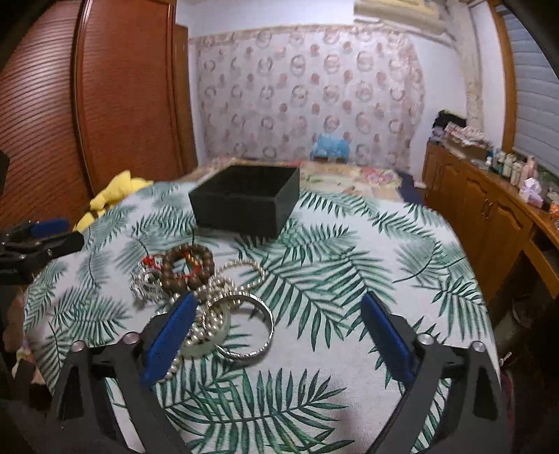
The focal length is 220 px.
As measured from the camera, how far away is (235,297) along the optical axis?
0.194 m

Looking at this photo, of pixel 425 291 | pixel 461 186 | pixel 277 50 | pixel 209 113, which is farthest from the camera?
pixel 209 113

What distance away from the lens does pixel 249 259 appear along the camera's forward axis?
0.246m

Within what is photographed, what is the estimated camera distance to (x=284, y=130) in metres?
1.974

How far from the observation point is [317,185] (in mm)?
1155

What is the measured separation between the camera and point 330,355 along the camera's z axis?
149mm

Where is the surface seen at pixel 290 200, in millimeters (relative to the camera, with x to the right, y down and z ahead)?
(17, -49, 302)

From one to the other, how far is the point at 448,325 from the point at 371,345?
90 mm

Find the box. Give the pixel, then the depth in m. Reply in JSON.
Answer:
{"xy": [245, 206], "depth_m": 0.258}

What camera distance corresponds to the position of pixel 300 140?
2001 mm

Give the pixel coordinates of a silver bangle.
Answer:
(245, 325)

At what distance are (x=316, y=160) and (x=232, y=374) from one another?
1.979 m

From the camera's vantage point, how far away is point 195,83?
1828mm

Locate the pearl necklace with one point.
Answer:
(210, 314)

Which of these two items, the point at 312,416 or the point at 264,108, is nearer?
the point at 312,416

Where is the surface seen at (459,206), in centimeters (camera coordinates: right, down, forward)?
(128.9, -20.7, 112.4)

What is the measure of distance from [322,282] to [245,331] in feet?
0.301

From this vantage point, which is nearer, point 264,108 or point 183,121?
point 183,121

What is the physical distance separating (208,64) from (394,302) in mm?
2573

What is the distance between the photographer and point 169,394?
0.119 m
